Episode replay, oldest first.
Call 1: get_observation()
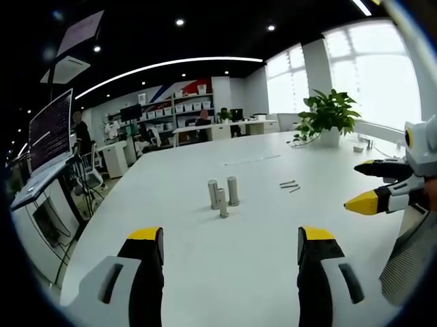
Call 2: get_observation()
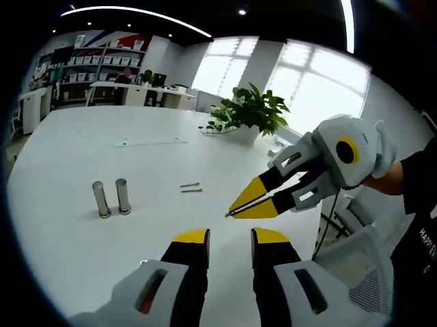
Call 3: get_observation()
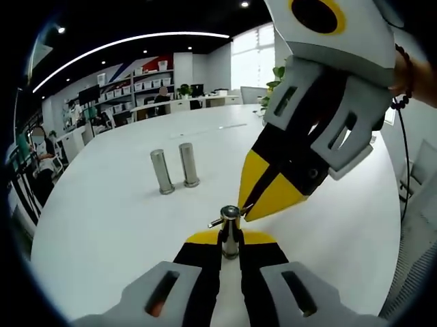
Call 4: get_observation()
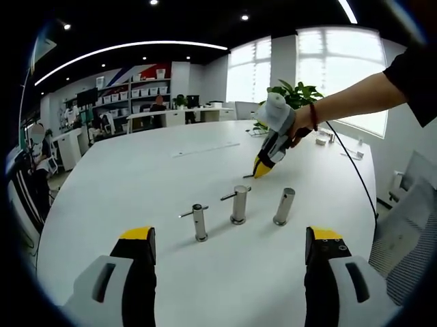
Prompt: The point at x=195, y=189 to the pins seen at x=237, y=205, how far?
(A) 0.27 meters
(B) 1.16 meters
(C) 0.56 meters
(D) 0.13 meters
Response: D

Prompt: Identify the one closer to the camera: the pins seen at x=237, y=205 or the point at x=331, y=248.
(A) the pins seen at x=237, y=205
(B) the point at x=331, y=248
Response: B

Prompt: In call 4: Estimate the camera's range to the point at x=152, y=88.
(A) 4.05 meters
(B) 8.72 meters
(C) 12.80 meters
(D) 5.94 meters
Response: A

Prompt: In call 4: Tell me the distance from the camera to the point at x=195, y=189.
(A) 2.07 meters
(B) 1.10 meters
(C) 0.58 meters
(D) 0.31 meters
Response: D

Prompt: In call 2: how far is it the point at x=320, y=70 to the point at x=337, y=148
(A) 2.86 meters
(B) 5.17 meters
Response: A

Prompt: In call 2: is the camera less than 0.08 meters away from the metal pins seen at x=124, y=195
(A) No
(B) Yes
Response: A

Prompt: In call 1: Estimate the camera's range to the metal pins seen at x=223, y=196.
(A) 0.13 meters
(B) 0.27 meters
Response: B

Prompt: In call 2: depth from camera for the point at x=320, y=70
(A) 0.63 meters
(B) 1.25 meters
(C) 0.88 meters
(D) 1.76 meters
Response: D

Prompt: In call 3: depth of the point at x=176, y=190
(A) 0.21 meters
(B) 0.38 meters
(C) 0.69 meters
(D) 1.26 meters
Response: A

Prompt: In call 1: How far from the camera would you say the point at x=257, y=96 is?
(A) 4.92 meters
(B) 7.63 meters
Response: A

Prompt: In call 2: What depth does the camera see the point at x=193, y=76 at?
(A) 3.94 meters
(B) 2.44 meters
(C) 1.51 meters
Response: A

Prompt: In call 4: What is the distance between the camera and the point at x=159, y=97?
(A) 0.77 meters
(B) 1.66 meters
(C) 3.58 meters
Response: C

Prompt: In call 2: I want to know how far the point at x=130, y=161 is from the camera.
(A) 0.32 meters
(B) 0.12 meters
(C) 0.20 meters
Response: A

